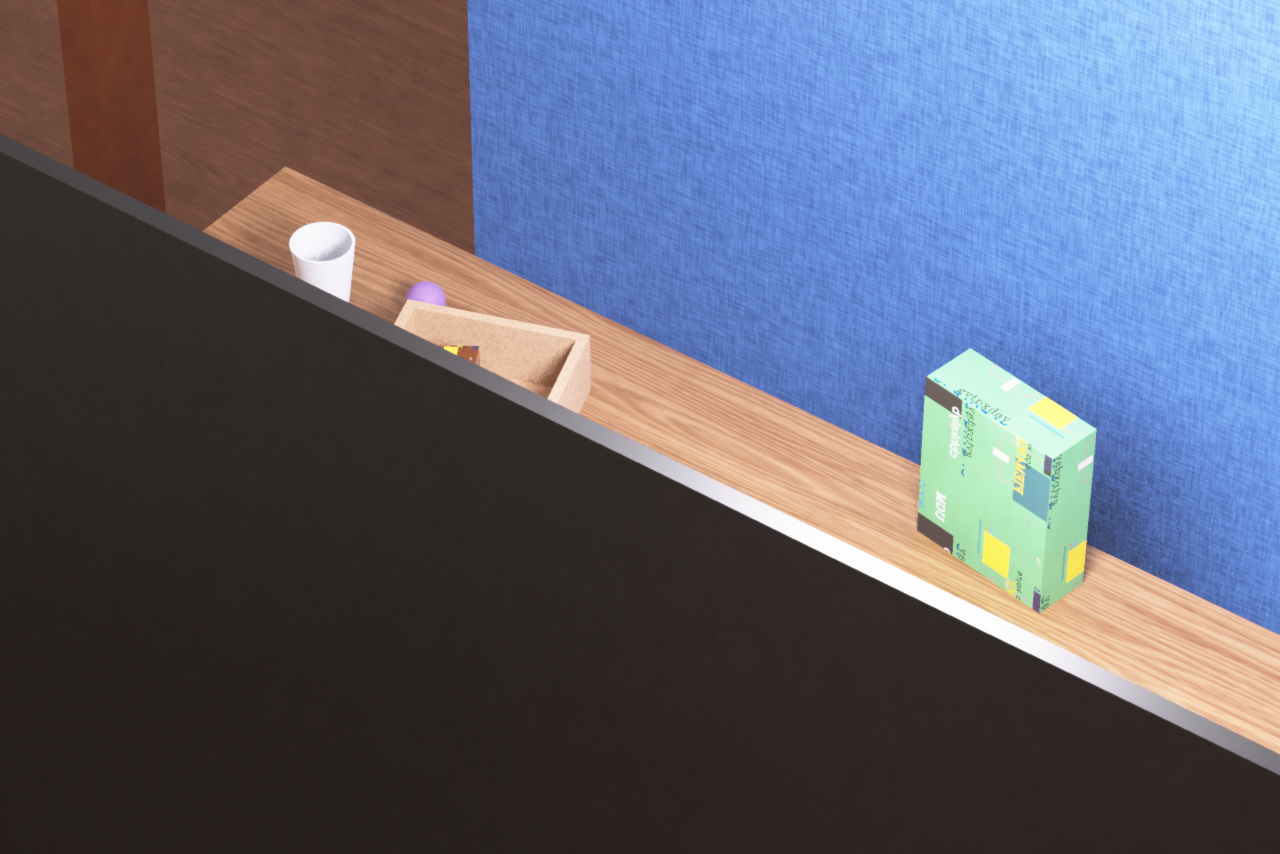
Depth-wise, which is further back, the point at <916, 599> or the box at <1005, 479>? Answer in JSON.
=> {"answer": "box at <1005, 479>"}
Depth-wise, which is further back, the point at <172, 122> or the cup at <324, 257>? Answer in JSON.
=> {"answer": "point at <172, 122>"}
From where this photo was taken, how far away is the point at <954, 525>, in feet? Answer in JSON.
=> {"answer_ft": 14.7}
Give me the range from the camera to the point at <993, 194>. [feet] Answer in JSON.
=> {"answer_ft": 15.9}
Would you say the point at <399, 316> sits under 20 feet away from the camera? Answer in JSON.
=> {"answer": true}
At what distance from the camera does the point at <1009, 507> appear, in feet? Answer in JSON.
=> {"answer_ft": 14.5}
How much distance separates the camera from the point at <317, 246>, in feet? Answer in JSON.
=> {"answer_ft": 15.7}
